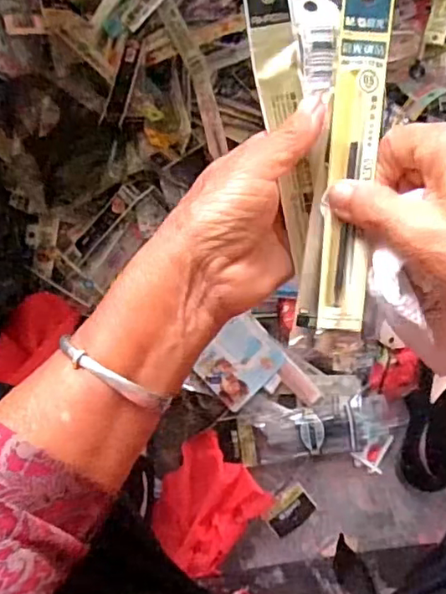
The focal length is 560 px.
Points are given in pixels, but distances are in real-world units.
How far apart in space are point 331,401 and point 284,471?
10.8cm

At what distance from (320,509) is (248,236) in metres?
0.55

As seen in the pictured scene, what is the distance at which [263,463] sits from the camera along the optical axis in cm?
71.0

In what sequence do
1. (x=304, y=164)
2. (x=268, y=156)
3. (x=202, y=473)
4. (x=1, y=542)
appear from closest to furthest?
(x=1, y=542)
(x=268, y=156)
(x=304, y=164)
(x=202, y=473)

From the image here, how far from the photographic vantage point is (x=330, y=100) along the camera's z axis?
0.29m

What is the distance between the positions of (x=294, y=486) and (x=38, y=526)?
0.52 meters

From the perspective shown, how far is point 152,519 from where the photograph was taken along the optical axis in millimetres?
675

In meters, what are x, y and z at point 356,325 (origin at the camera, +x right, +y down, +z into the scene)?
(0.069, 0.015, 0.292)

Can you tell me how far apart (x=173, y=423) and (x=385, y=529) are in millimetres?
302

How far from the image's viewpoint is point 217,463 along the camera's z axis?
0.65 m

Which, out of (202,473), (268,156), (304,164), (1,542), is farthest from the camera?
(202,473)

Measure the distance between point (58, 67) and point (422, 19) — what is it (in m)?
0.47

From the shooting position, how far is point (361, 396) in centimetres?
72.4

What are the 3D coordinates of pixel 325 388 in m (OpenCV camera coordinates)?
(0.134, 0.119, 0.722)

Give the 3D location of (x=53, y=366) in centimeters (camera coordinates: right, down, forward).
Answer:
(-7.8, 3.2, 25.8)

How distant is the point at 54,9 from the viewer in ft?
2.44

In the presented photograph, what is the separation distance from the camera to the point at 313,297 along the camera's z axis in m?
0.29

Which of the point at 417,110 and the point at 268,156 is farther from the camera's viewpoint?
the point at 417,110

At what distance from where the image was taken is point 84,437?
0.814ft

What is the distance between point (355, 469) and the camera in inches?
28.24

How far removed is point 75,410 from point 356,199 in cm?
16.4

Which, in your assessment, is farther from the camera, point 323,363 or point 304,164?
point 323,363
